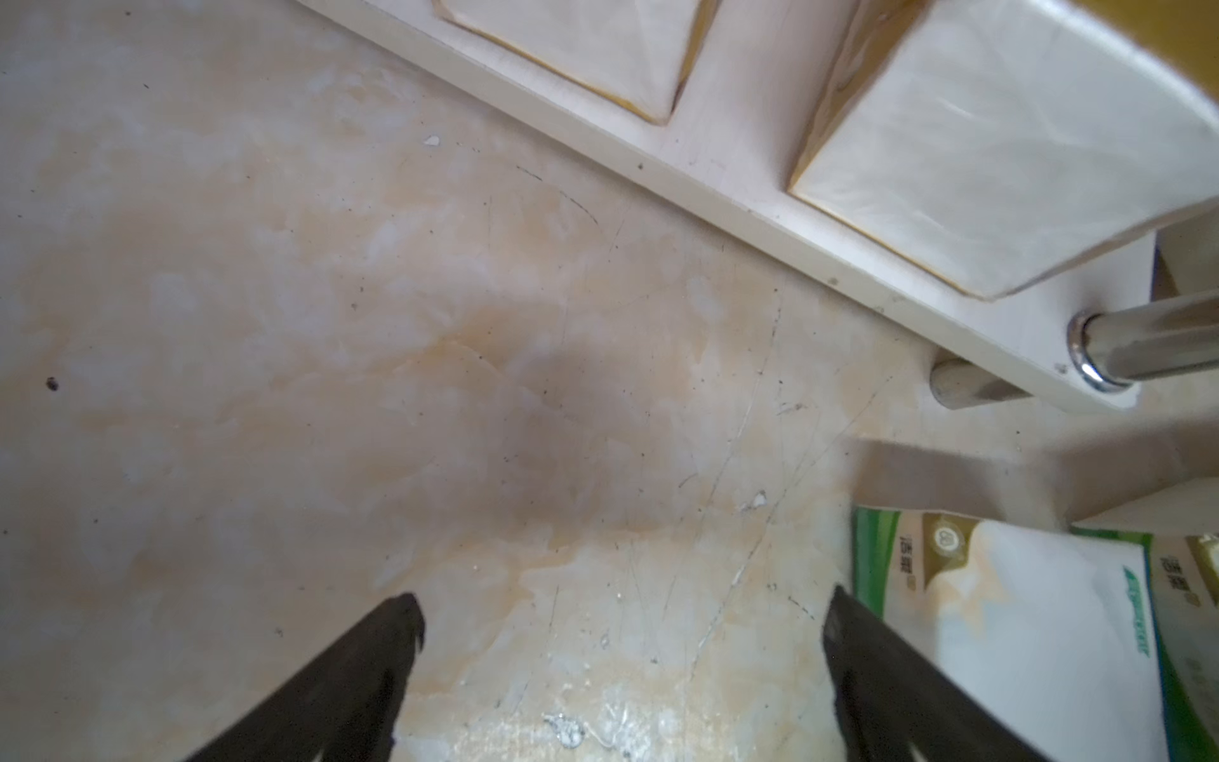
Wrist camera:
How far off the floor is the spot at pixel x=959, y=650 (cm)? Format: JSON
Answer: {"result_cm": 4.9}
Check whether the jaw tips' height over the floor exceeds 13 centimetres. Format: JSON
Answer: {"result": false}
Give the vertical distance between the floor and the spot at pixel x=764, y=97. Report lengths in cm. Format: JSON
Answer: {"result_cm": 6.7}
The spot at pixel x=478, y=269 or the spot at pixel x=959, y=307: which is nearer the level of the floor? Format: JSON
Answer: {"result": "spot at pixel x=478, y=269"}
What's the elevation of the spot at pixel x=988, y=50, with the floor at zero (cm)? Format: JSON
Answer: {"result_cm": 12.8}
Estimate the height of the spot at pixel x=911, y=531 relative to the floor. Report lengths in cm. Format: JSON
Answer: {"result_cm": 3.5}
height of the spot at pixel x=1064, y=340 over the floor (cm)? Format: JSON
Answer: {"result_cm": 6.5}
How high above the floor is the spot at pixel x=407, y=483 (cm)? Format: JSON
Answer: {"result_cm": 0.0}
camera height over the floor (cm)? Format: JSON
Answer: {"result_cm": 19.1}
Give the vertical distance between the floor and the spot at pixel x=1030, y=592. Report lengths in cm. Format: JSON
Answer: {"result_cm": 5.4}
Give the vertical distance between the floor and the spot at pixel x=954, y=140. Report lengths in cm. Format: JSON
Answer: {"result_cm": 10.9}
